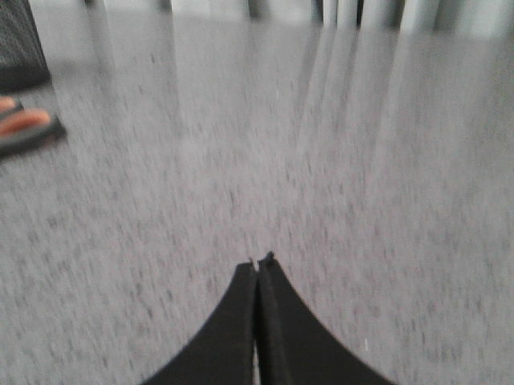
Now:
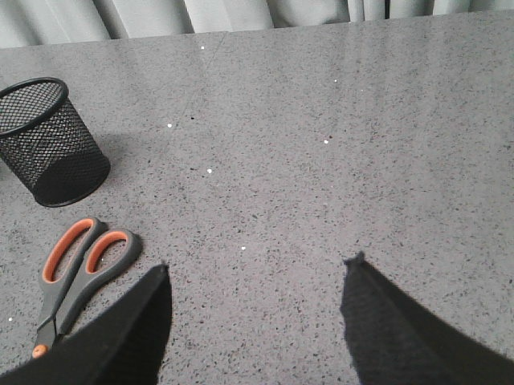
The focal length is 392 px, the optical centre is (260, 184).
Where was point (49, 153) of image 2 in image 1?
out of view
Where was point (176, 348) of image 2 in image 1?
[75, 212]
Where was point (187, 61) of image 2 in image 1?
[159, 25]
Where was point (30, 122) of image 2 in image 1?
out of view
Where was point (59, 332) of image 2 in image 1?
out of view
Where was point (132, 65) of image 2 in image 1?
[101, 20]
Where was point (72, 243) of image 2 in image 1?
out of view
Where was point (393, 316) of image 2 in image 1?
on the gripper
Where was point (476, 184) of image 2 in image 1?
[427, 130]
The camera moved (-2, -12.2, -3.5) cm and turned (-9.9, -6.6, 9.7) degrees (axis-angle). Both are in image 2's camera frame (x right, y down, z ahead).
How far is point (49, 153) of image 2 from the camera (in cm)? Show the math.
Same point in image 1: out of view, so can't triangulate
Estimated depth ≈ 36.0 cm
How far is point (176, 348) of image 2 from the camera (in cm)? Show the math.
Same point in image 1: (75, 212)
Lens distortion: small
Corrected for the turn = (75, 212) rotated by (9.9, 6.6, -9.7) degrees = (129, 170)
Shift in y = 170 - 348 = -178 px
Pixels from centre = 170 - 184 = -14 px
Depth = (focal length · move down - pixels from centre · move ahead) / shift = (392 · (-12.2) - (-14) · (-3.5)) / (-178) = (-4782.4 - 49) / (-178) = -4831.4 / (-178) = 27.1 cm
